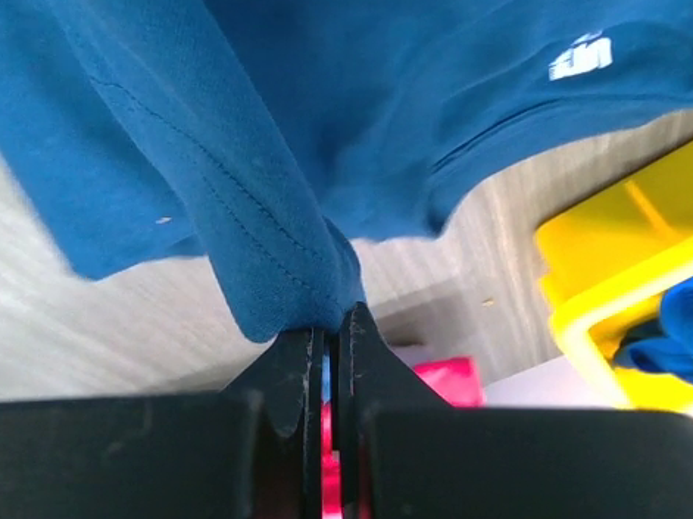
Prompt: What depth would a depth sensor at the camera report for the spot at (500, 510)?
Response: ~1.2 inches.

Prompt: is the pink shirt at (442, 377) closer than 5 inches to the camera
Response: No.

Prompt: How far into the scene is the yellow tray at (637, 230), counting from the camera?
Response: ~10.3 inches.

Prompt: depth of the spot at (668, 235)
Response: ~9.9 inches.

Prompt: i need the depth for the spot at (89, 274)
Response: ~8.9 inches.

